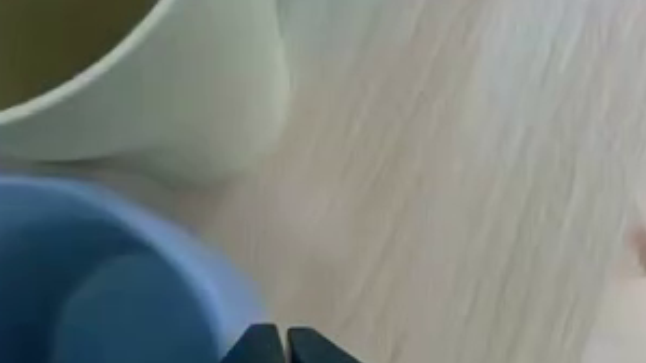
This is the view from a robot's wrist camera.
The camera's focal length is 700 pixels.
> Is point column 3, row 137 more remote from the camera than point column 577, row 9?
Nope
> Estimate depth: point column 407, row 91.
0.213m
> Is point column 165, row 65 less than 0.06m away from where the picture was taken?
Nope
> What's the distance from my viewpoint to point column 446, row 50?
0.214m
